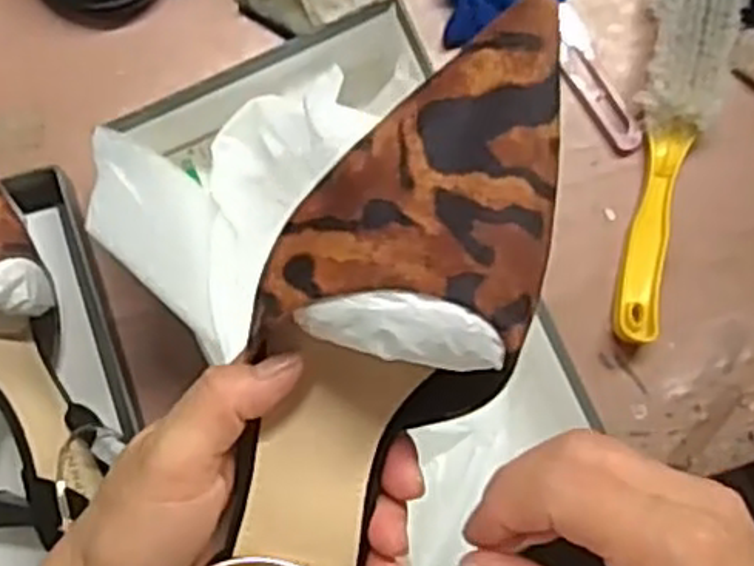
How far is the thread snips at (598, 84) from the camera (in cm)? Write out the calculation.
Edge pixels: (559, 6), (638, 152)
Real size ≈ 10.3 cm
Apparent size = √((638 − 559)² + (152 − 6)²) = 166 px
Focal length ≈ 990 px
Depth = focal length × real size / apparent size = 990 × 10.3 / 166 = 61.4 cm
